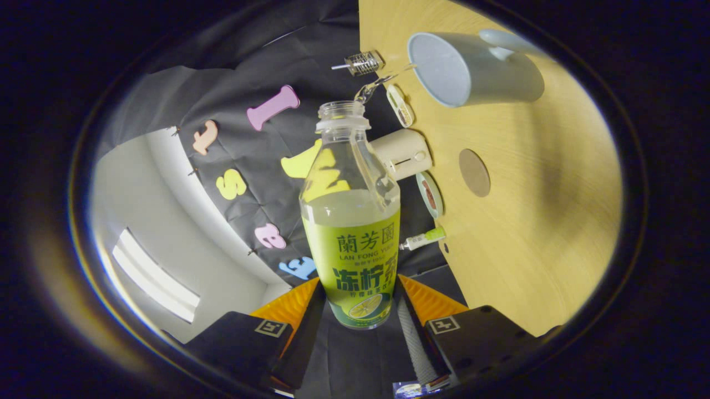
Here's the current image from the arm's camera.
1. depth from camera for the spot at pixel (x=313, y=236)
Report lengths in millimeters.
Roughly 94 millimeters from the viewpoint.
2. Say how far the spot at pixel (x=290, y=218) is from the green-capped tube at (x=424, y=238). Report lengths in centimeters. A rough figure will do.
The distance is about 76 centimeters.
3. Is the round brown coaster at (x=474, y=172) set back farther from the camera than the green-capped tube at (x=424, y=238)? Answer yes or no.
no
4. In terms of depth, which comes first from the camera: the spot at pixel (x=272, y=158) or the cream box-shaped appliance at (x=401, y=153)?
the cream box-shaped appliance at (x=401, y=153)
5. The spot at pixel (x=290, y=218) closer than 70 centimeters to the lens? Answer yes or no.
no
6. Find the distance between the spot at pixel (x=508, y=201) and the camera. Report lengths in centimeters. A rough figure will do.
20 centimeters from the camera.
